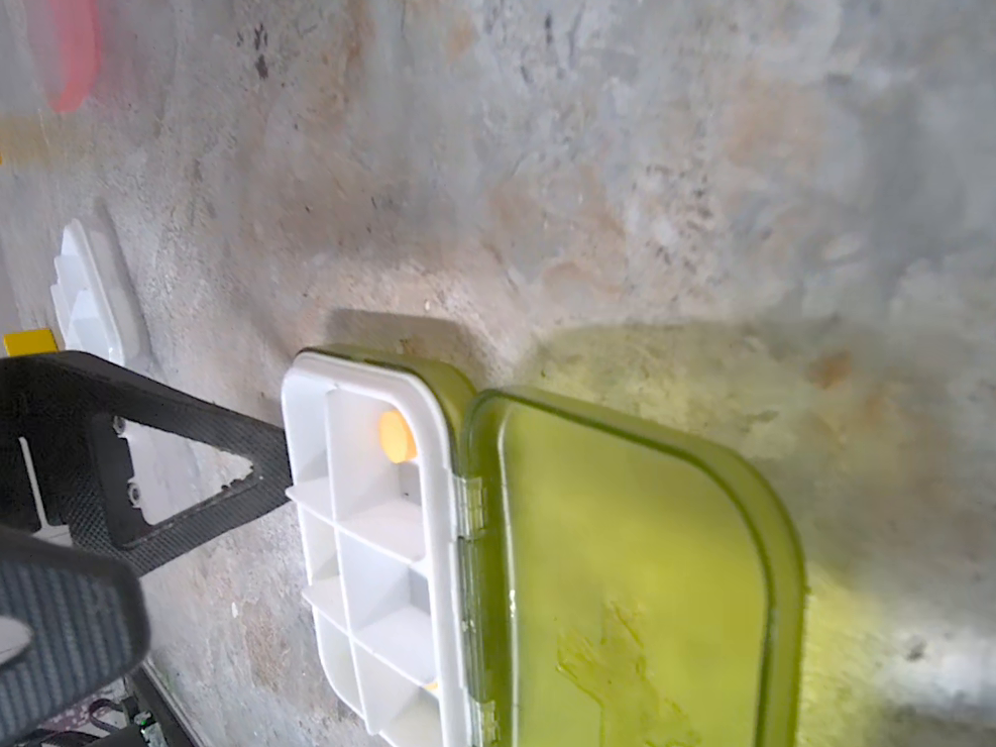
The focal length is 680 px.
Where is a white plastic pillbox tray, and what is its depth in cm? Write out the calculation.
Position in the image: (377, 509)
Edges: (360, 363), (394, 746)
Size in pixels = sqrt((394 - 360)**2 + (746 - 363)**2) = 385 px
Real size ~ 9.5 cm
Distance from the camera = focal length * real size / size in pixels = 680 * 9.5 / 385 = 16.8 cm
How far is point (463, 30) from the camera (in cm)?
12.1
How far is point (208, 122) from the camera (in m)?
0.21
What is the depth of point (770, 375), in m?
0.09
